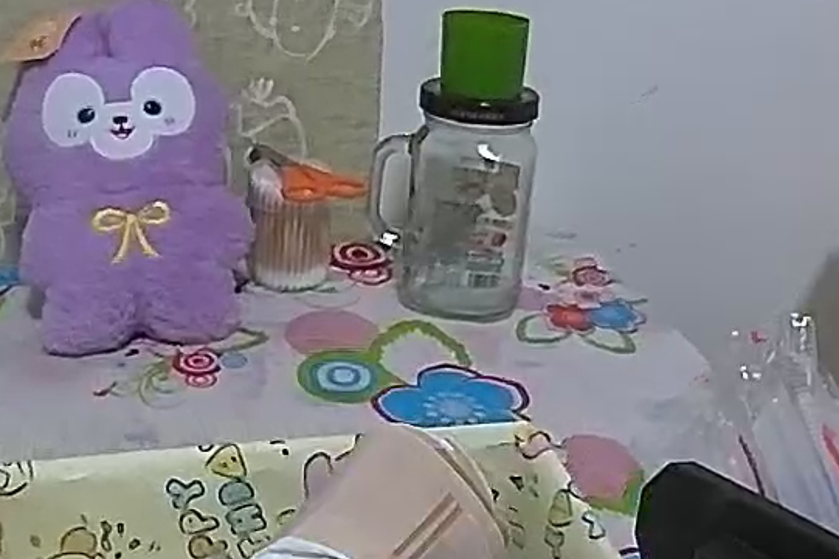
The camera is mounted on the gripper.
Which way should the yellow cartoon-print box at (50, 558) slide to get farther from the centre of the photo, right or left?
left
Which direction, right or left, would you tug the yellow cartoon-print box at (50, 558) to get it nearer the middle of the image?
right
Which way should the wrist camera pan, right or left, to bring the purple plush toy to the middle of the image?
left
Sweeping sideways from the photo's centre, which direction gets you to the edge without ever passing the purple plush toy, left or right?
right
